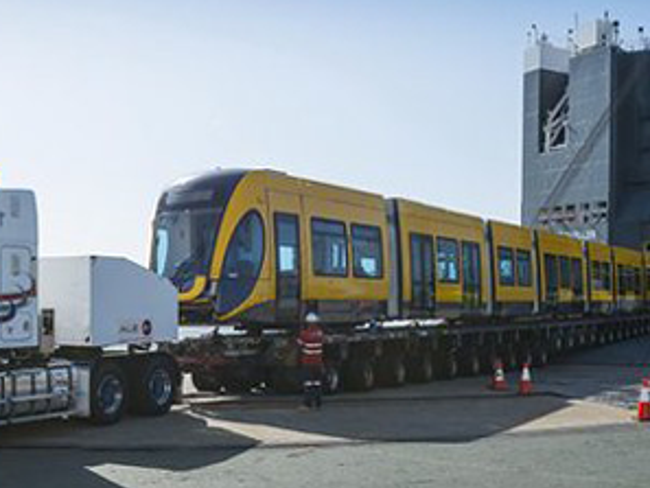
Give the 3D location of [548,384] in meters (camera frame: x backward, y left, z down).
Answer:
(-23.06, -4.05, 2.54)

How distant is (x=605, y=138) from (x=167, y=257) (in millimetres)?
33482

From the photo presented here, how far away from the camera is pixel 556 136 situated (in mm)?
53873

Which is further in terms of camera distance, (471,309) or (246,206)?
(471,309)

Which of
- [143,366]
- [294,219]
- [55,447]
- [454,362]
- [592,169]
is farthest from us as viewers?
[592,169]

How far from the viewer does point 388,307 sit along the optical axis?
22637 mm

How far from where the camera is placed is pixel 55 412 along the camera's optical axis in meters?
14.6

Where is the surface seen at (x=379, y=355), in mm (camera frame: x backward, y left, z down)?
(-21859, -945, 1914)

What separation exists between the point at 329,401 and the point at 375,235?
13.6 ft

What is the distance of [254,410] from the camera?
1747 centimetres

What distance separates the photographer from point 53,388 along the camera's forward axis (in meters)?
14.6

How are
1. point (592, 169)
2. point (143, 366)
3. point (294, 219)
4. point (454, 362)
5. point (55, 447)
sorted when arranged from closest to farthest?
point (55, 447) → point (143, 366) → point (294, 219) → point (454, 362) → point (592, 169)

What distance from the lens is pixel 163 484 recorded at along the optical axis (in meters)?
10.6

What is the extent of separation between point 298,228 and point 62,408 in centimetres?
621

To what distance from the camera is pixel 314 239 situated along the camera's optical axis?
20398 mm

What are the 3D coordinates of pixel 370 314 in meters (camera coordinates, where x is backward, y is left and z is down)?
(-22.02, -0.80, 1.21)

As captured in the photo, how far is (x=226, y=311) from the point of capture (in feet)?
61.5

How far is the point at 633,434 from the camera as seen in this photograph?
14.1 m

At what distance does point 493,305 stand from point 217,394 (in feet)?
30.1

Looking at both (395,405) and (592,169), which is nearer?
(395,405)

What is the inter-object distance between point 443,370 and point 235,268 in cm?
700

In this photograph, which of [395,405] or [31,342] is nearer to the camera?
[31,342]

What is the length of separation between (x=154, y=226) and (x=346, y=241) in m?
3.52
